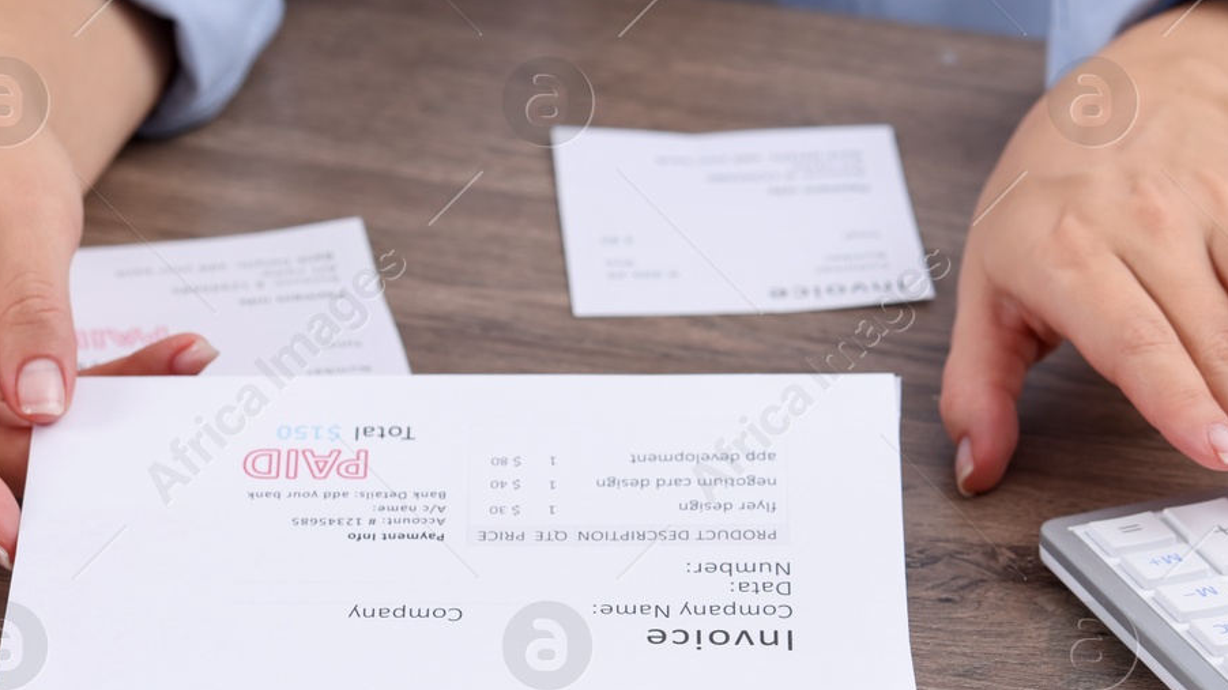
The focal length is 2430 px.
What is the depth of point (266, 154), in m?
0.760
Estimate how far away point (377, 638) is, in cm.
55.4
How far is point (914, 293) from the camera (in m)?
0.707
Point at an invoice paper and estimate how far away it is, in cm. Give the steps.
Position in the image: (460, 575)
Edges: (15, 581), (897, 562)
Size in pixels = sqrt((897 - 15)^2 + (581 - 562)^2) = 882 px
Real size ≈ 20.7 cm
Distance = focal length * real size / size in pixels = 2430 * 20.7 / 882 = 57.0 cm
